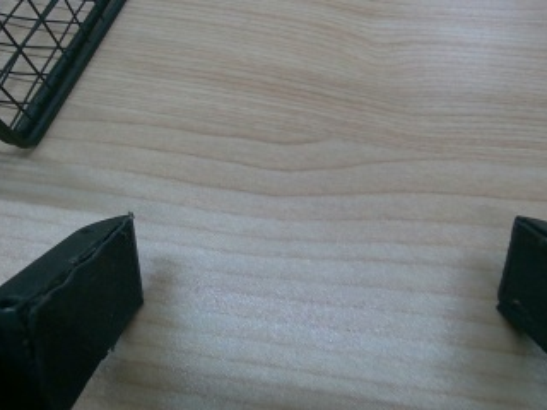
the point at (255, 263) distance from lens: 10.0 cm.
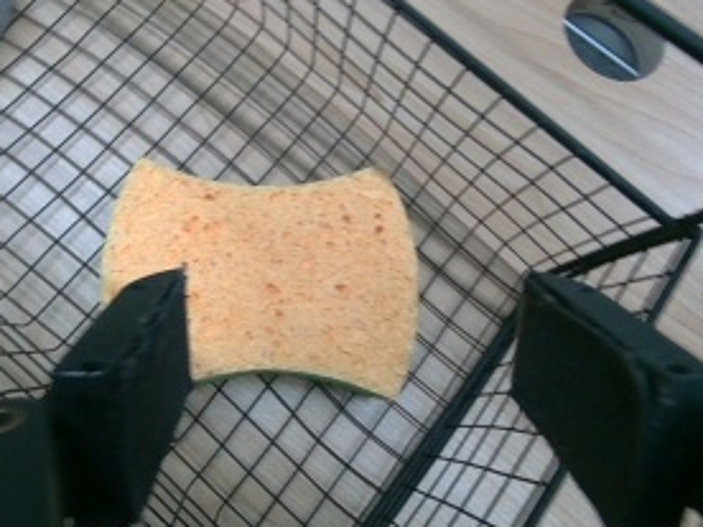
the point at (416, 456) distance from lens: 19.4 cm.
